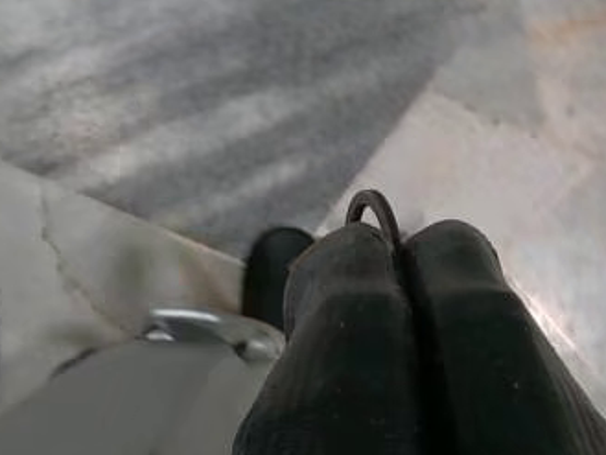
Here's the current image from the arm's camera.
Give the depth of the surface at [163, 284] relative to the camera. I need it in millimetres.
621

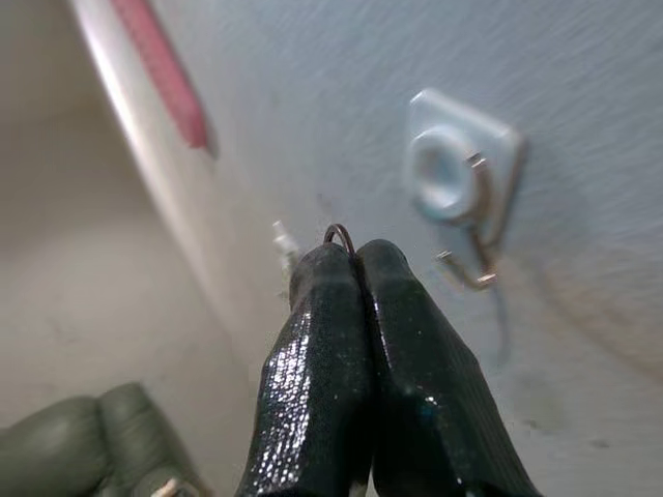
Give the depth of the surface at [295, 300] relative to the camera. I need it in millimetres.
78

